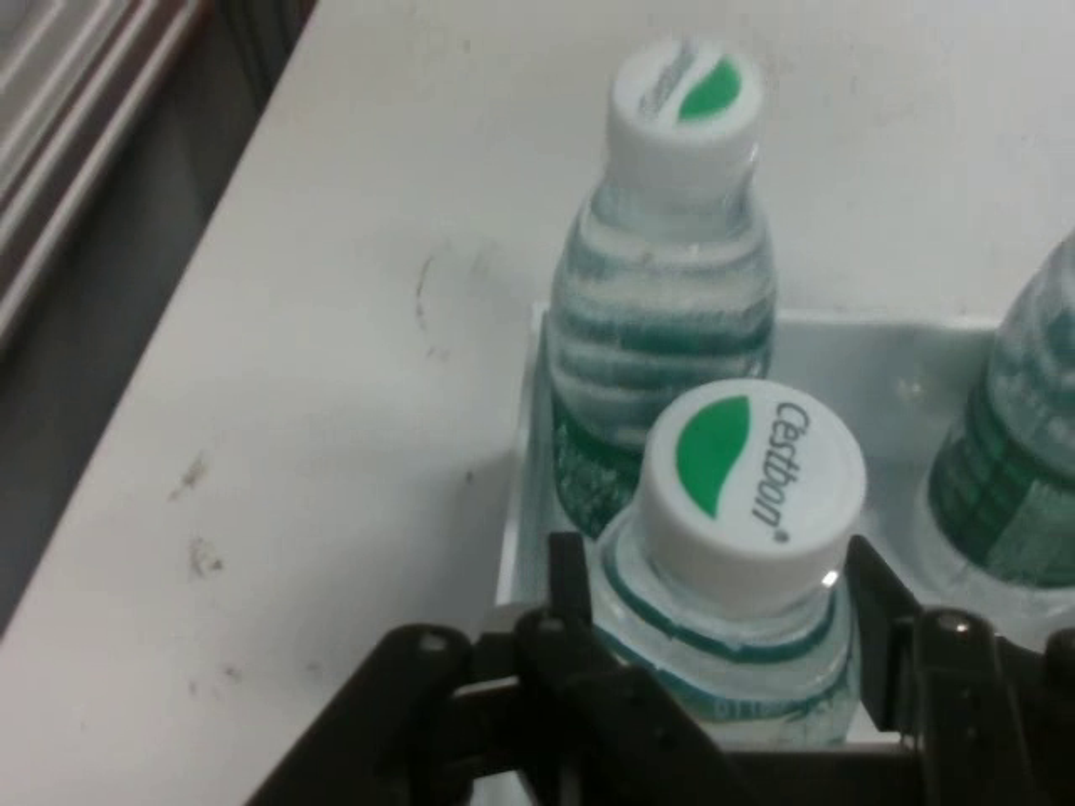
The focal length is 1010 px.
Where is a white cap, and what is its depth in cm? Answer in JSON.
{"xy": [751, 491], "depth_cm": 14.8}
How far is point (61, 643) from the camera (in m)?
0.354
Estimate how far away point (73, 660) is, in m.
0.350
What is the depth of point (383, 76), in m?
0.528
